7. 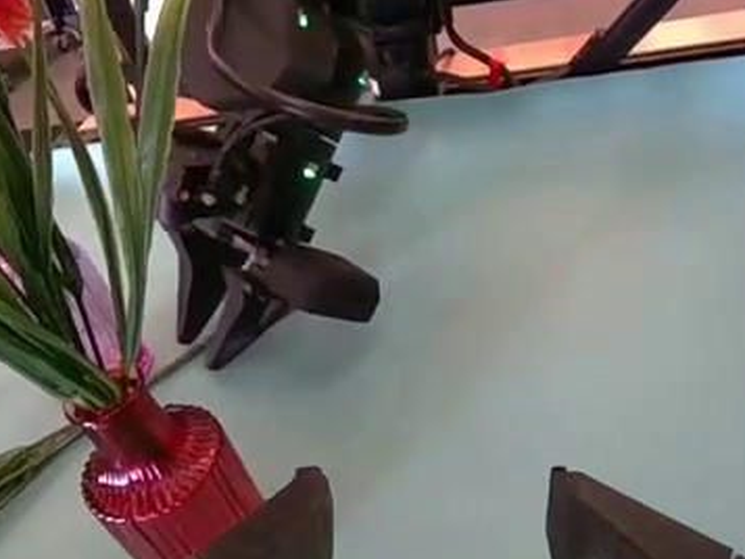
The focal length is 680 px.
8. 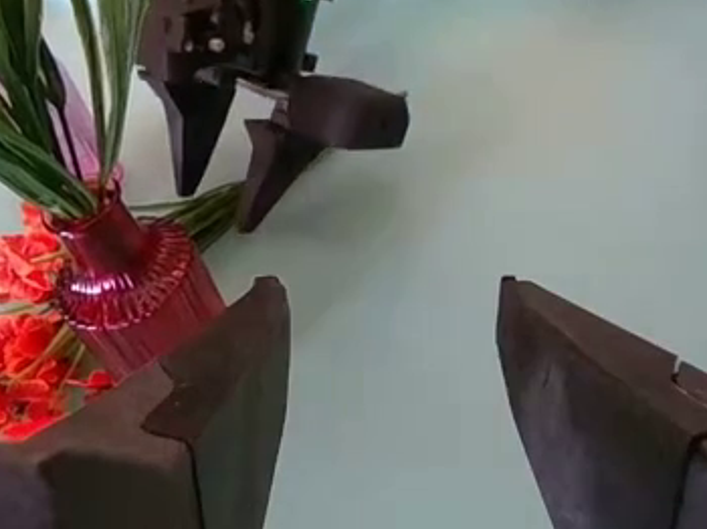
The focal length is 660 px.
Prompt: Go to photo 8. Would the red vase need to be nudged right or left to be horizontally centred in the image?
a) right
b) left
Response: a

